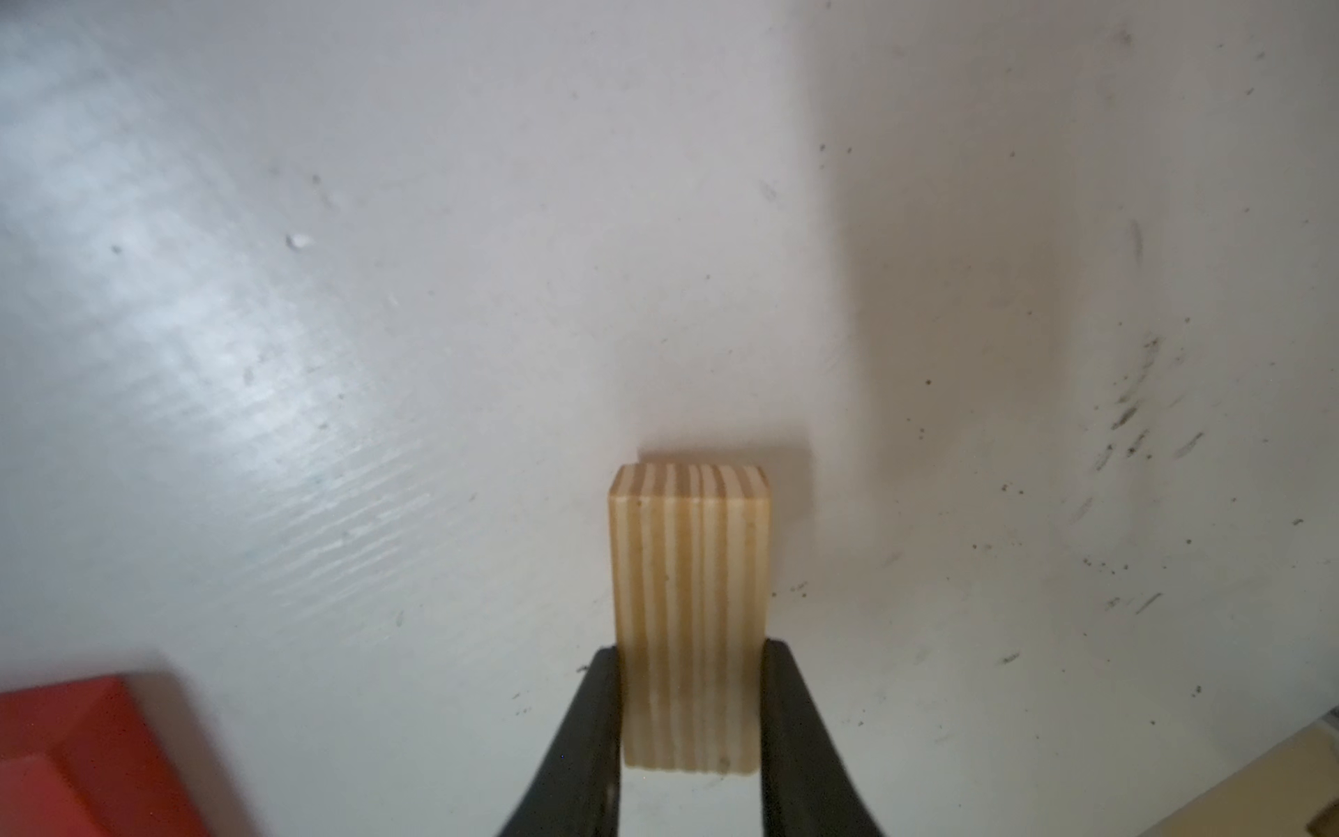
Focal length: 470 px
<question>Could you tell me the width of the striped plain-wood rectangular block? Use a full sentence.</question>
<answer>The real width of the striped plain-wood rectangular block is roughly 2.9 cm.</answer>
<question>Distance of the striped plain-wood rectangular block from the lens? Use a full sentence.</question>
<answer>The striped plain-wood rectangular block has a depth from the camera of 8.8 cm.</answer>
